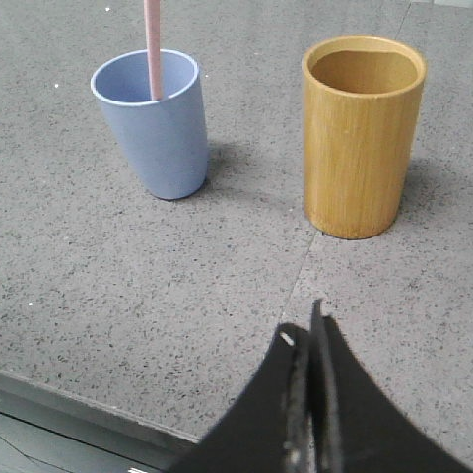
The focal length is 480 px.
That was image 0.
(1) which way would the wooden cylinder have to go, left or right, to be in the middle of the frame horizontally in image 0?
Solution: Left.
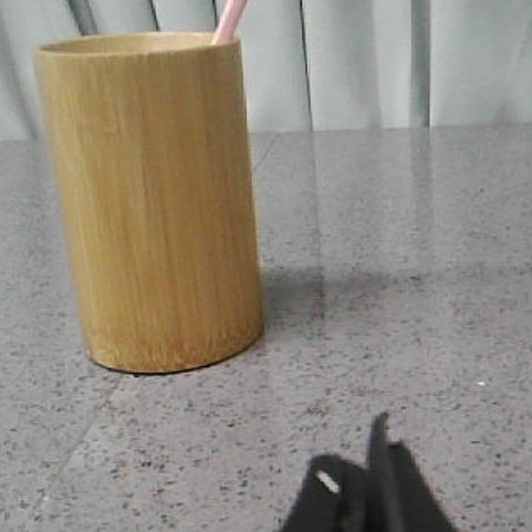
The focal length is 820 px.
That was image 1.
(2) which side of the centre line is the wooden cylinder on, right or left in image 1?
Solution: Left.
